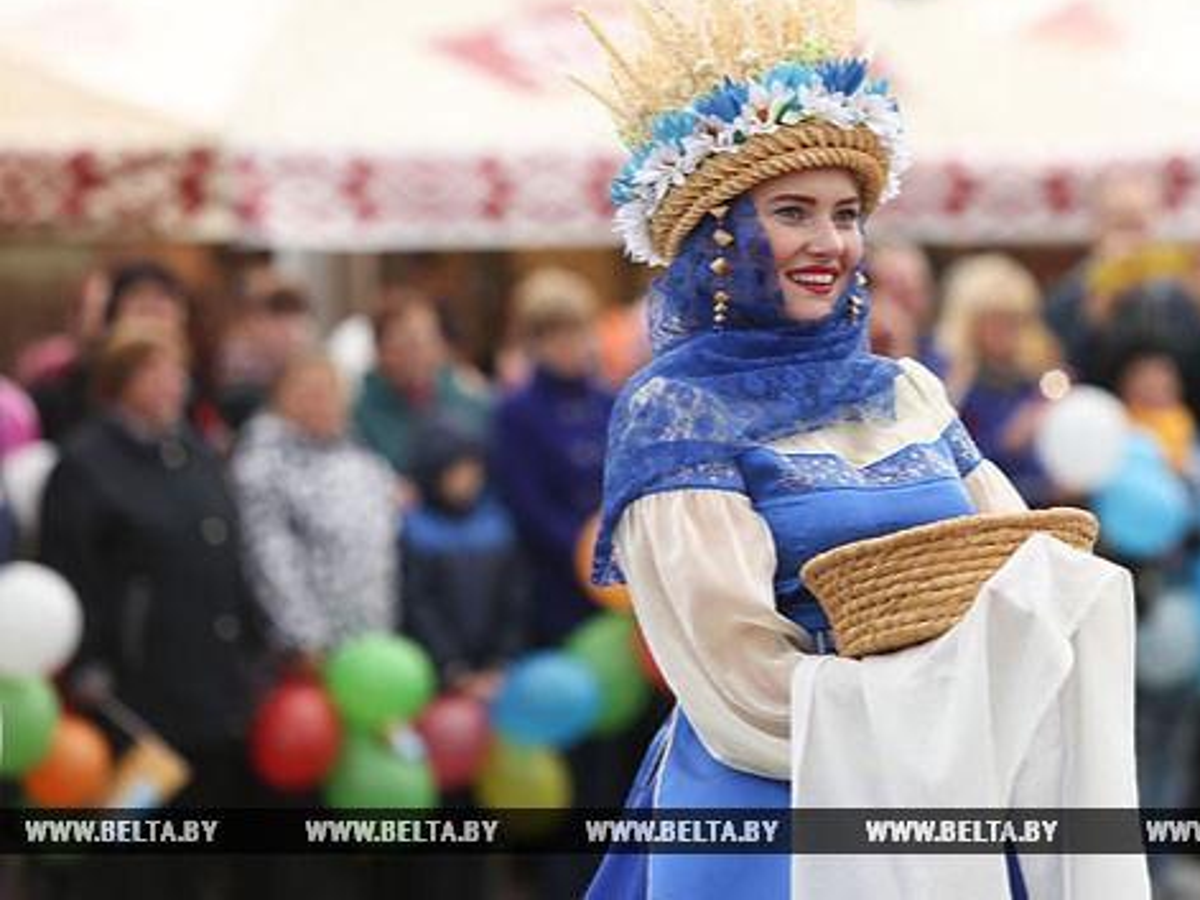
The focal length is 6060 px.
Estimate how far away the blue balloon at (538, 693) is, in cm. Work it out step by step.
Edges: (489, 702), (603, 702)
True size ≈ 34.3 cm
Size in pixels = 603 − 489 = 114 px
Distance = focal length × true size ÷ size in pixels = 6060 × 34.3 ÷ 114 = 1823.3 cm
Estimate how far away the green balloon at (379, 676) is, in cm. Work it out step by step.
Edges: (323, 680), (436, 680)
True size ≈ 32.5 cm
Size in pixels = 436 − 323 = 113 px
Distance = focal length × true size ÷ size in pixels = 6060 × 32.5 ÷ 113 = 1742.9 cm
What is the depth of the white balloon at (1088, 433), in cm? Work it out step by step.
Edges: (1082, 385), (1082, 495)
True size ≈ 33.9 cm
Size in pixels = 495 − 385 = 110 px
Distance = focal length × true size ÷ size in pixels = 6060 × 33.9 ÷ 110 = 1867.6 cm
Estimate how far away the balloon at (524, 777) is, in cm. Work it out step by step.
Edges: (476, 782), (571, 782)
True size ≈ 28.8 cm
Size in pixels = 571 − 476 = 95 px
Distance = focal length × true size ÷ size in pixels = 6060 × 28.8 ÷ 95 = 1837.1 cm
